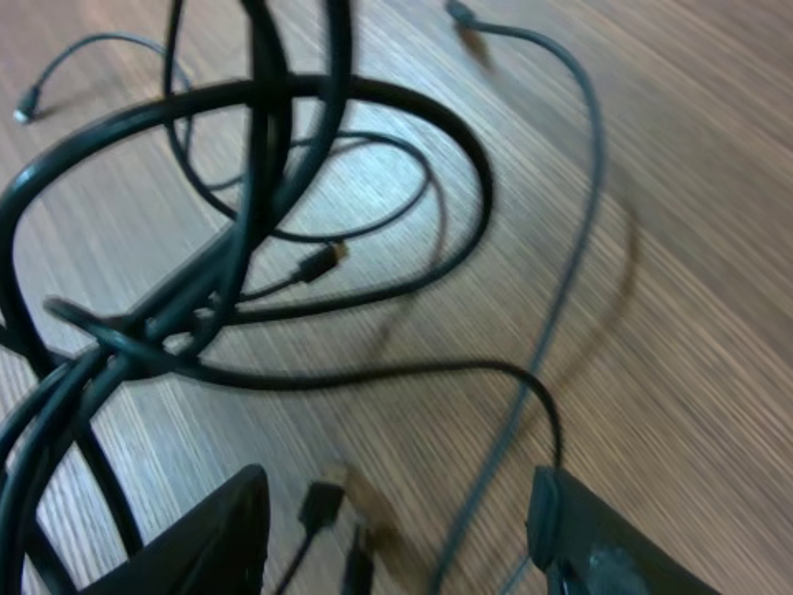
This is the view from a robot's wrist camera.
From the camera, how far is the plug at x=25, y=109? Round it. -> 35 centimeters.
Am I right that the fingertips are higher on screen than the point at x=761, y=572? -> Yes.
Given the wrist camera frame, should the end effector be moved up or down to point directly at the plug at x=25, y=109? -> Up.
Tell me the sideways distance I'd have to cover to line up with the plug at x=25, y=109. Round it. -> Left 25 centimeters.
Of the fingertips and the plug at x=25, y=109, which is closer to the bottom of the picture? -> The fingertips.
